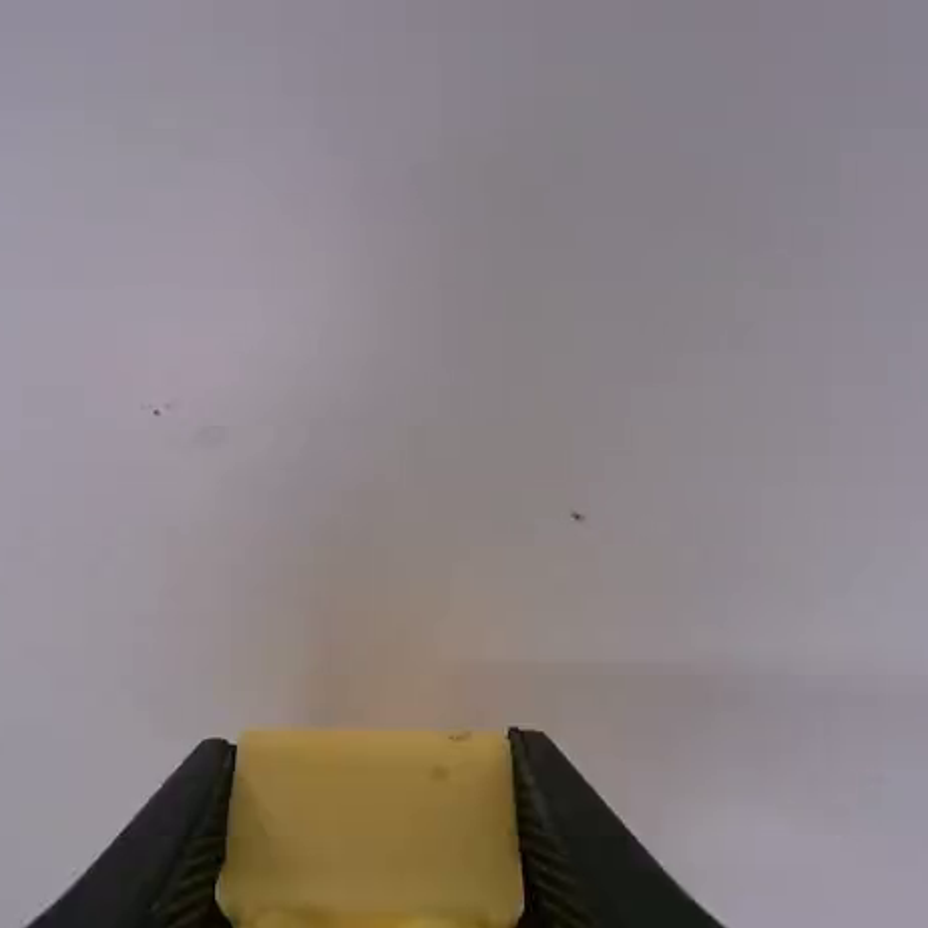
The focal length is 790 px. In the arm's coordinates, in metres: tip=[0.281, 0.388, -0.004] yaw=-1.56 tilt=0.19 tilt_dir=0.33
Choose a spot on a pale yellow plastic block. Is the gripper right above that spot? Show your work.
Pale yellow plastic block: at (370, 826)
Spot straight below the gripper: (381, 780)
Gap right in the picture: about -0.001 m
Gap up in the picture: about 0.002 m
Picture right, in the arm's axes = (cos(yaw), sin(yaw)) = (cos(-1.56), sin(-1.56)) = (0.011, -1.000)
Picture up, in the arm's axes = (-sin(yaw), cos(yaw)) = (1.000, 0.011)
Move = gap right * picture right + gap up * picture up = -0.001 * (0.011, -1.000) + 0.002 * (1.000, 0.011) = (0.002, 0.001) m
New position = tip + move = (0.281, 0.388) + (0.002, 0.001) = (0.283, 0.389) m
Length of the move = sqrt(0.002^2 + 0.001^2) = 0.002 m
Lined up (within 0.02 m)? 0.002 < 0.02, so yes
